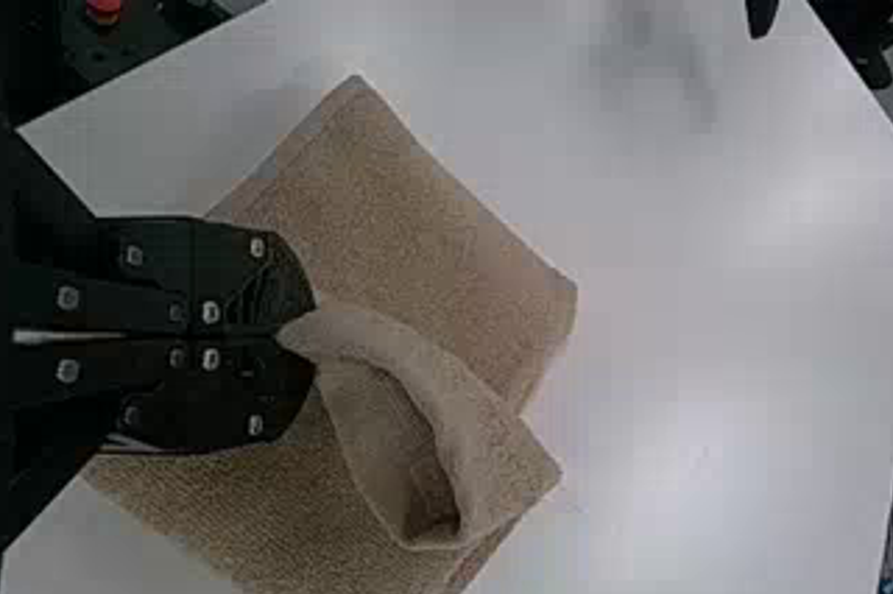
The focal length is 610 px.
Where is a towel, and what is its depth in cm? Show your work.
Pixel: (408, 207)
Edges: (204, 556), (495, 217)
Size in the image = √((495 - 204)² + (556 - 217)²) = 447 px
Physical size ≈ 20.8 cm
Distance = focal length × physical size / size in the image = 610 × 20.8 / 447 = 28.4 cm
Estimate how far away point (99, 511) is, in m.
0.227
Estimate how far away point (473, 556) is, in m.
0.285
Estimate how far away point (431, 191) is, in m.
0.314
